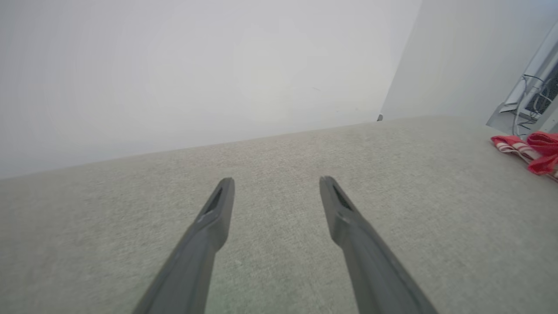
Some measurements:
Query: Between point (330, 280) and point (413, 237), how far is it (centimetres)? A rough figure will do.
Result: 8 centimetres.
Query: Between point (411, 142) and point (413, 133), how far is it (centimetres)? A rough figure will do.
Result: 4 centimetres.
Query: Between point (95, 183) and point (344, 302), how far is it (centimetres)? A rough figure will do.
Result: 26 centimetres.
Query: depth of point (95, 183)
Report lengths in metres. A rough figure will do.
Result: 0.22 metres.
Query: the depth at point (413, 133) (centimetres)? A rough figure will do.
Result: 34 centimetres.
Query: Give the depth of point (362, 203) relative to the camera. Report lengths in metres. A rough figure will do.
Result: 0.21 metres.
